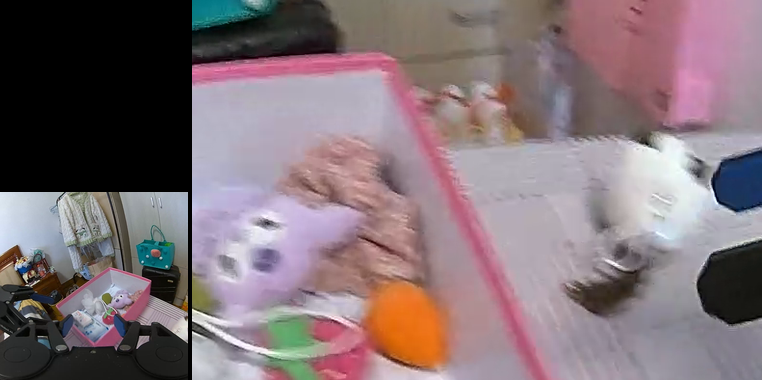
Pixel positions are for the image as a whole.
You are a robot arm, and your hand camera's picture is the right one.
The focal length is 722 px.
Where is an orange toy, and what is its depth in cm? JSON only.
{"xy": [410, 323], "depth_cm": 39.1}
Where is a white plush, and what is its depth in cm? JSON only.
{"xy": [646, 203], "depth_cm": 45.6}
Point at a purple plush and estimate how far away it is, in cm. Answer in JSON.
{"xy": [261, 246], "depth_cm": 39.7}
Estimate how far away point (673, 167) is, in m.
0.47
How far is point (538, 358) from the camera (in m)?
0.28
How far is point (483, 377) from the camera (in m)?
0.34
